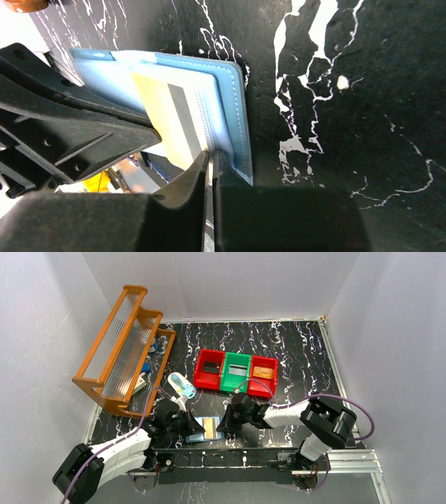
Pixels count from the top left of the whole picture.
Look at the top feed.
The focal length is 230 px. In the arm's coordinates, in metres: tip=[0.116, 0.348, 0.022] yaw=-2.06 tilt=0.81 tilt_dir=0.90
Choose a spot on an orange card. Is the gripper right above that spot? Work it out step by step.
Orange card: at (156, 109)
Where the gripper would land: (223, 147)
Error right in the image: about -0.044 m
Error up in the image: about 0.019 m
Image right, in the arm's axes = (cos(yaw), sin(yaw)) = (cos(-2.06), sin(-2.06)) = (-0.470, -0.883)
Image up, in the arm's axes = (-sin(yaw), cos(yaw)) = (0.883, -0.470)
Move = error right * image right + error up * image up = -0.044 * (-0.470, -0.883) + 0.019 * (0.883, -0.470) = (0.037, 0.030) m
New position = tip + move = (0.116, 0.348) + (0.037, 0.030) = (0.153, 0.378) m
Distance to move = sqrt(0.037^2 + 0.030^2) = 0.048 m
Lined up (within 0.02 m)? 0.048 >= 0.02, so no
